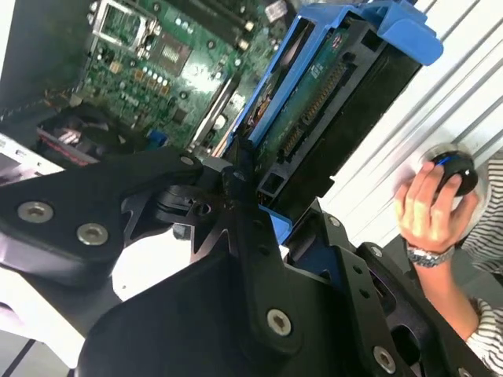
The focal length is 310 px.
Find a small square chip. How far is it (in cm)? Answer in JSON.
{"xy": [170, 53], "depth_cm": 38.9}
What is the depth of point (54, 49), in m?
0.331
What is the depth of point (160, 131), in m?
0.446
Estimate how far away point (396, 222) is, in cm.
48.6
